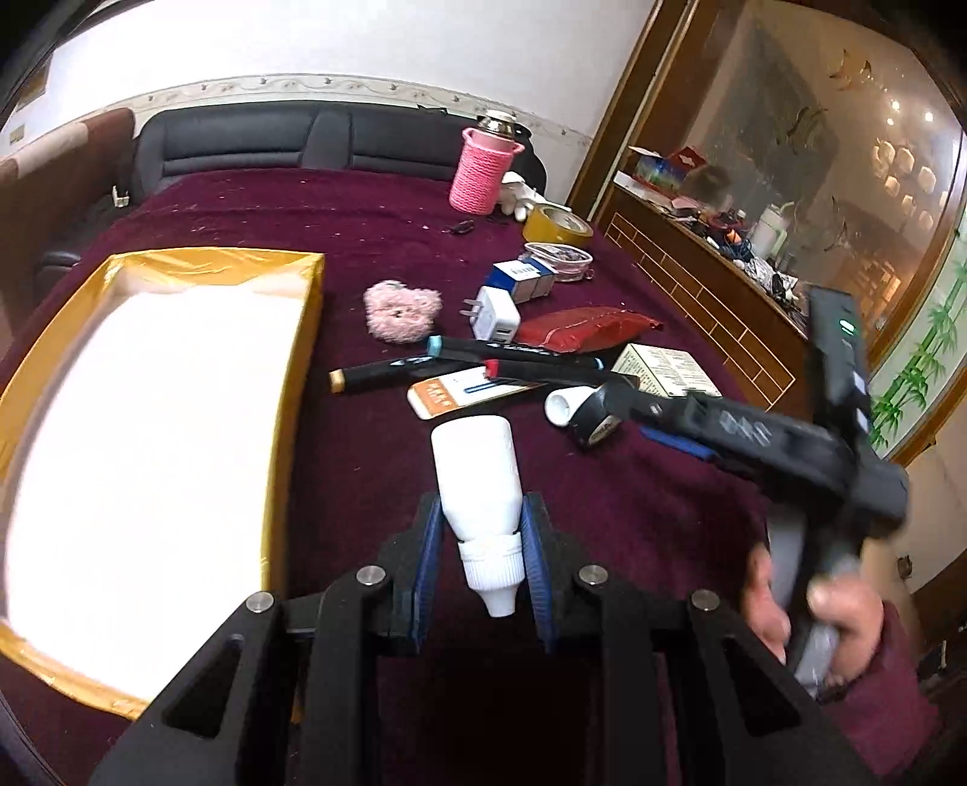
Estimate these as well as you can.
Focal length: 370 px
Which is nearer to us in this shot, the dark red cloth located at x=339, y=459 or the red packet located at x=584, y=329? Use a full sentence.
In this photo, of the dark red cloth located at x=339, y=459 and the red packet located at x=584, y=329, the one closer to the camera is the dark red cloth.
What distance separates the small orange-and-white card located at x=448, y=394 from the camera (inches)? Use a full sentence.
In this image, the depth of the small orange-and-white card located at x=448, y=394 is roughly 9.5 inches.
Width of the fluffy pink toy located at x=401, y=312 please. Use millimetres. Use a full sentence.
To grasp the fluffy pink toy located at x=401, y=312, the gripper must open about 56 millimetres.
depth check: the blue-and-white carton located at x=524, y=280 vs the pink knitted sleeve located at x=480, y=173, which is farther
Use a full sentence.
Between the blue-and-white carton located at x=524, y=280 and the pink knitted sleeve located at x=480, y=173, the object deeper in the scene is the pink knitted sleeve.
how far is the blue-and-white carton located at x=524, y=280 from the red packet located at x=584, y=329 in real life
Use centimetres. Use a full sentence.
The blue-and-white carton located at x=524, y=280 lies at a distance from the red packet located at x=584, y=329 of about 9.3 centimetres.
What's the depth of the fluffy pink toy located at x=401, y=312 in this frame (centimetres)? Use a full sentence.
The fluffy pink toy located at x=401, y=312 has a depth from the camera of 27.1 centimetres.
